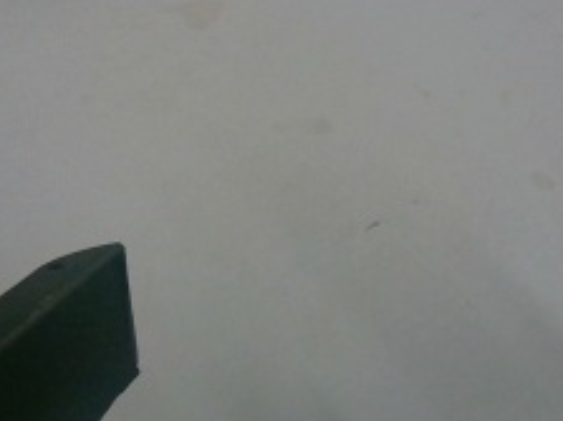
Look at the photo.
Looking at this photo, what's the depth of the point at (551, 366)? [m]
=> Its depth is about 0.172 m.
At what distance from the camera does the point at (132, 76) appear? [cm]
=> 24.0 cm, roughly.
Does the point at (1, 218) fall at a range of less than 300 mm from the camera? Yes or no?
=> yes
